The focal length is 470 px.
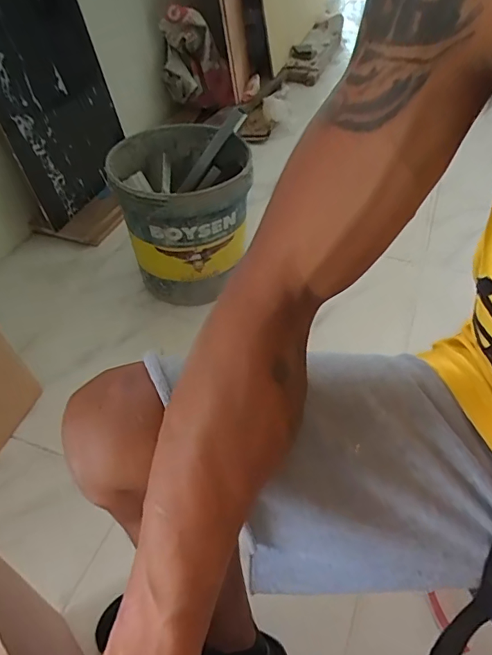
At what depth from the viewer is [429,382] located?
391 mm

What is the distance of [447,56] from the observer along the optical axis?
0.683 ft

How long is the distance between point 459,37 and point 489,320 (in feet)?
0.567

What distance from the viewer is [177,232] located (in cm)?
92.5

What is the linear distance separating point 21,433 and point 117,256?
0.507 metres

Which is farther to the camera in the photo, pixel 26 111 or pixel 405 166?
pixel 26 111

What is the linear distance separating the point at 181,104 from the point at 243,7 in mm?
761

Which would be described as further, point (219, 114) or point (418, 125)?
point (219, 114)

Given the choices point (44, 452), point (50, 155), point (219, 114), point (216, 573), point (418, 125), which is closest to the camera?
point (418, 125)

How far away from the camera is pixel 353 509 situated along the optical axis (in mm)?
350

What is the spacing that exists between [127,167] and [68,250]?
30.5 centimetres

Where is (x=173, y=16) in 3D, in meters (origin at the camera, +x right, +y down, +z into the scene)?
(-0.220, -0.948, 1.440)

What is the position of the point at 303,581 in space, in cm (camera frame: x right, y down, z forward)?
(4.9, 21.6, 40.2)

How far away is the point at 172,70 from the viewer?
1.524 meters

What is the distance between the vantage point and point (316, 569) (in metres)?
0.395

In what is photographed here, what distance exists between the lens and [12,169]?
40.50 inches

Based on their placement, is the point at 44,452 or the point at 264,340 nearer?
the point at 264,340

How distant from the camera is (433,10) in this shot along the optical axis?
0.651ft

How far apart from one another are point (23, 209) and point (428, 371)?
3.364ft

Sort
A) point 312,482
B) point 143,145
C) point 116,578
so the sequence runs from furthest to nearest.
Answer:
point 143,145, point 116,578, point 312,482

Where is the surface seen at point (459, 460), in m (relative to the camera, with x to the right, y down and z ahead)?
(0.159, 0.100, 0.354)

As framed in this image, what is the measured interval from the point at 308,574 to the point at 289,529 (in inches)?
2.64

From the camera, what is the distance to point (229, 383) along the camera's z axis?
0.920 ft
